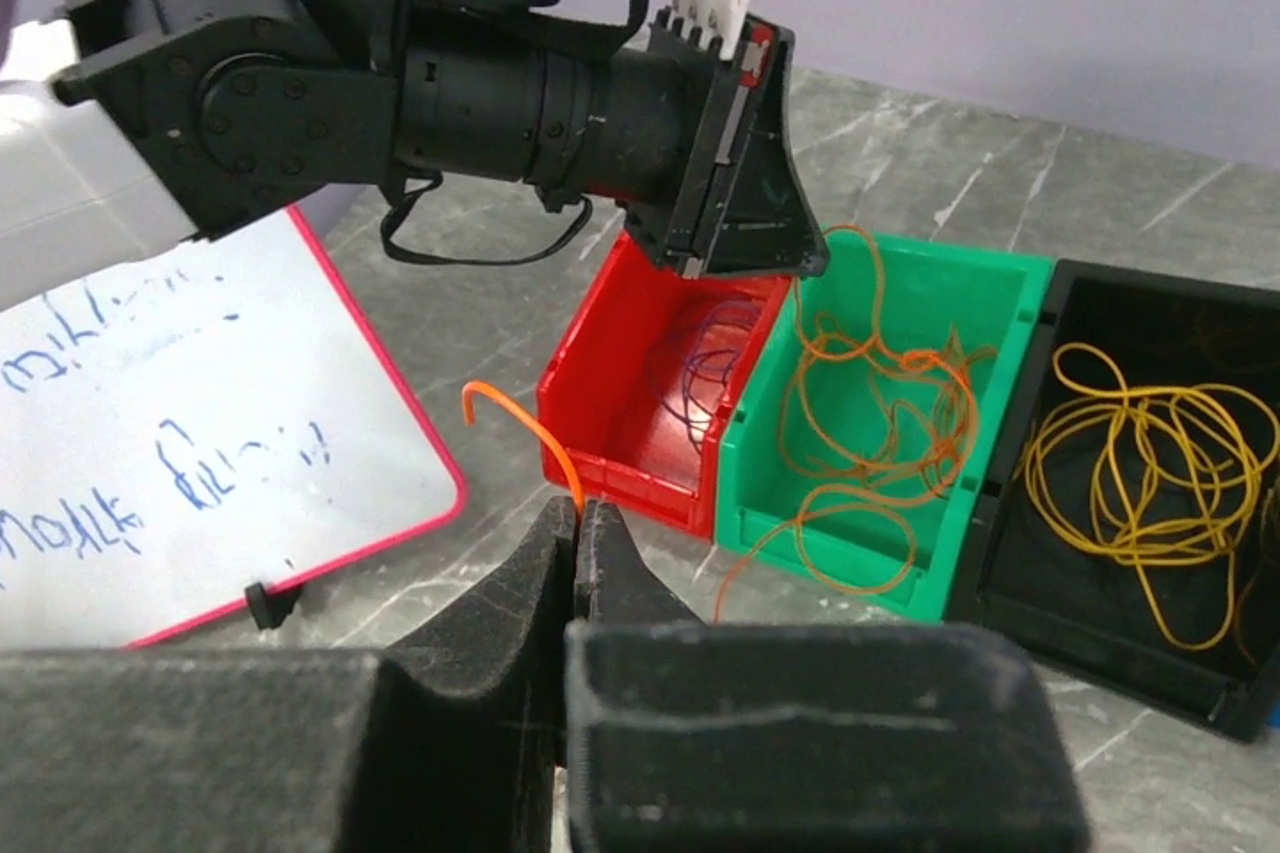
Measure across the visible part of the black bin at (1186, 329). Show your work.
Actual size ~ 18.1 cm
Edge pixels: (1111, 688), (1241, 289)
Apparent size = sqrt((1241 - 1111)**2 + (688 - 289)**2) = 420 px
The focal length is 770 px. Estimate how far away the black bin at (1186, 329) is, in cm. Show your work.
Distance from the camera = focal length * actual size / apparent size = 770 * 18.1 / 420 = 33.2 cm
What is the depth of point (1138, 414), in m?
0.38
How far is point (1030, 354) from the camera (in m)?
0.35
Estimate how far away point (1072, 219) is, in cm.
46.0
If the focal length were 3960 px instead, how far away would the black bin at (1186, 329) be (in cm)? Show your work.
Distance from the camera = focal length * actual size / apparent size = 3960 * 18.1 / 420 = 170.7 cm
